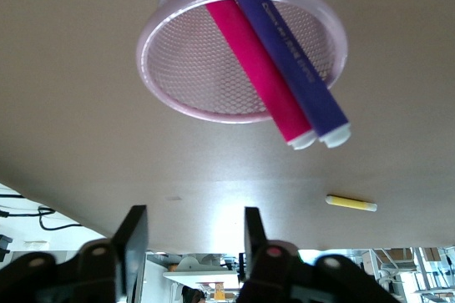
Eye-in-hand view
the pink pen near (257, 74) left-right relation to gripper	Right.
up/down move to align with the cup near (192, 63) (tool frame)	0.08 metres up.
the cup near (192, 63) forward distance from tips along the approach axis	0.02 metres.
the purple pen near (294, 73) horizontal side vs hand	Right.
